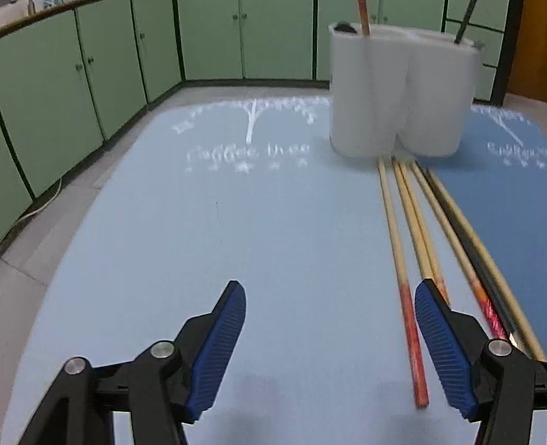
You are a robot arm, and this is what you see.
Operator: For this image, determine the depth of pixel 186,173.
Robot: 30.9 centimeters
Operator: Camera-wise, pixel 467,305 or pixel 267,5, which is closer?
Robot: pixel 467,305
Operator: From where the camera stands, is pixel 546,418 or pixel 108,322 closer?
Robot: pixel 546,418
